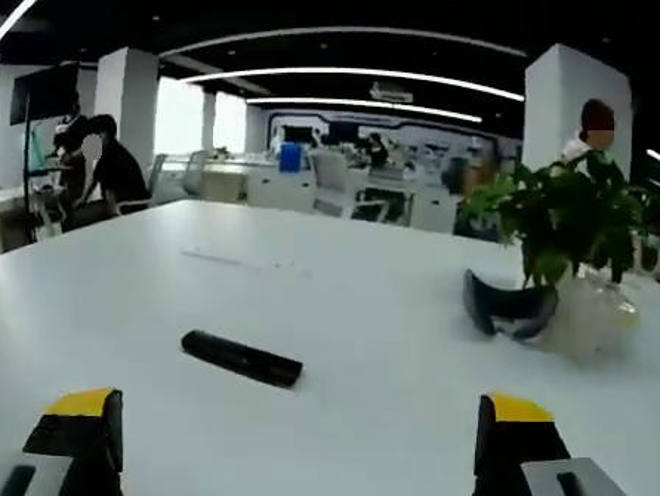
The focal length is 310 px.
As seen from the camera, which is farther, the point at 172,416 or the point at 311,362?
the point at 311,362

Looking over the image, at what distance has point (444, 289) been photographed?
1.988 ft

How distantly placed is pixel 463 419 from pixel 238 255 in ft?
1.835

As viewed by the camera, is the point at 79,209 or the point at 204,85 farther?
the point at 204,85

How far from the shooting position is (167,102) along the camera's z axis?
4.046 m

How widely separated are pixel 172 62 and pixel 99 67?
1203 mm

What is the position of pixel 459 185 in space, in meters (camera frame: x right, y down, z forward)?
(1.313, -0.615, 2.918)

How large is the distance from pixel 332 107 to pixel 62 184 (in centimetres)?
414.2

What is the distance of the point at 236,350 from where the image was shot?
0.337m

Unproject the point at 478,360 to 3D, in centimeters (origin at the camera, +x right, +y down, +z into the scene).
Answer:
(20.9, 15.4, 37.9)

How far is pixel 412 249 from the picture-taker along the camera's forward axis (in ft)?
2.820

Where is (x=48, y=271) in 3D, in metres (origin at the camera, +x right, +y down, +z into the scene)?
(-0.574, 0.051, 0.446)

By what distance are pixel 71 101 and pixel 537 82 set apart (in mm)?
4064

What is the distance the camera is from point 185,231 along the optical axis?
2.657 feet

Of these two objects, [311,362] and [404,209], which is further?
[404,209]

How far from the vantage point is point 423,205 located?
8.644 feet

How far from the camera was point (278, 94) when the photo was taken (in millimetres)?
4780

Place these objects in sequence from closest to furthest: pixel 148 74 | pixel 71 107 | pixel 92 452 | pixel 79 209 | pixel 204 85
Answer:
1. pixel 92 452
2. pixel 71 107
3. pixel 79 209
4. pixel 148 74
5. pixel 204 85

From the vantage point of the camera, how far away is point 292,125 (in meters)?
4.818

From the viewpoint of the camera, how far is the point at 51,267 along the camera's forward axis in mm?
465

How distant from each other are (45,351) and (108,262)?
1.074 ft

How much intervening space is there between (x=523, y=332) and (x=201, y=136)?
5406 millimetres

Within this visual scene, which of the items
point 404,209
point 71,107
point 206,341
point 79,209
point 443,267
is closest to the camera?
point 206,341
